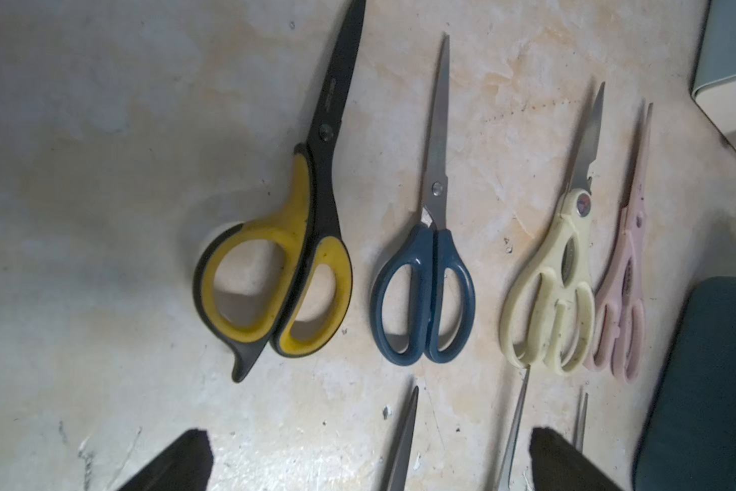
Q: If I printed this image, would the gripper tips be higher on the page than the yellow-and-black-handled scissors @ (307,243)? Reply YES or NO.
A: NO
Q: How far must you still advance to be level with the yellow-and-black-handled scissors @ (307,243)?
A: about 7.5 centimeters
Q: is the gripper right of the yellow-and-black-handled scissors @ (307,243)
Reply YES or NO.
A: YES
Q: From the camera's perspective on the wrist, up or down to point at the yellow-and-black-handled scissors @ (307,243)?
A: up
